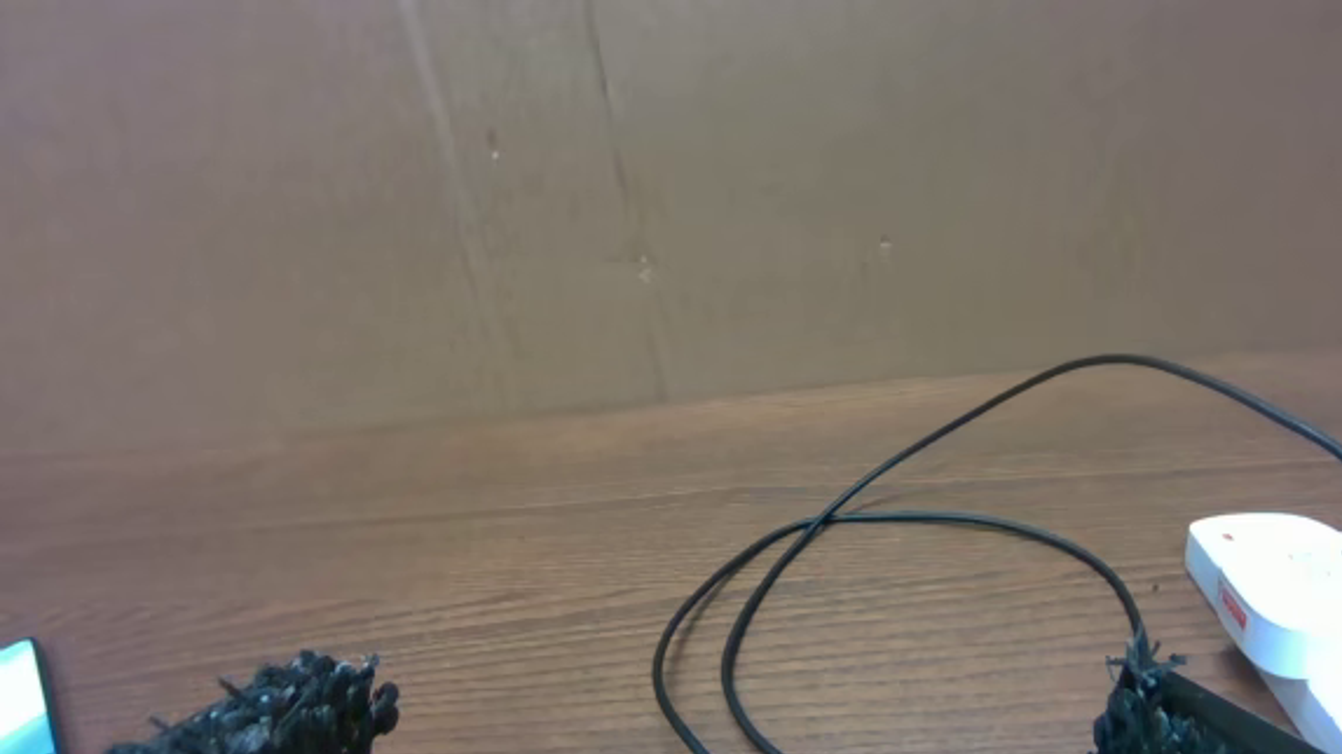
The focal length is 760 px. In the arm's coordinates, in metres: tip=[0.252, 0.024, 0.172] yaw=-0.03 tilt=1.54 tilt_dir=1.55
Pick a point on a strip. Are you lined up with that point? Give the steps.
Strip: at (1336, 619)
Where the gripper would land, going straight down: below the picture
Error right in the picture ~ 0.189 m
Error up in the picture ~ 0.139 m
Picture right, in the arm's axes = (cos(yaw), sin(yaw)) = (cos(-0.03), sin(-0.03)) = (1.000, -0.030)
Picture up, in the arm's axes = (-sin(yaw), cos(yaw)) = (0.030, 1.000)
Move = error right * picture right + error up * picture up = 0.189 * (1.000, -0.030) + 0.139 * (0.030, 1.000) = (0.193, 0.133) m
Target = tip + move = (0.252, 0.024) + (0.193, 0.133) = (0.445, 0.157) m
Length of the move = sqrt(0.193**2 + 0.133**2) = 0.234 m
Lined up (within 0.02 m)? 0.234 >= 0.02, so no
